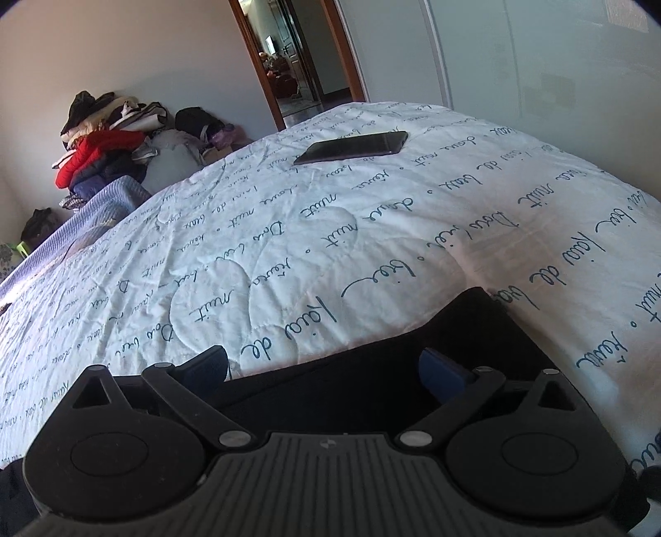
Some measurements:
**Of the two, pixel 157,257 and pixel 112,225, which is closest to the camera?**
pixel 157,257

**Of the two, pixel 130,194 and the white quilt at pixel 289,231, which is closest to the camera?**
the white quilt at pixel 289,231

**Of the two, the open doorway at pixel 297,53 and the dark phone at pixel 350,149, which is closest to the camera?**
the dark phone

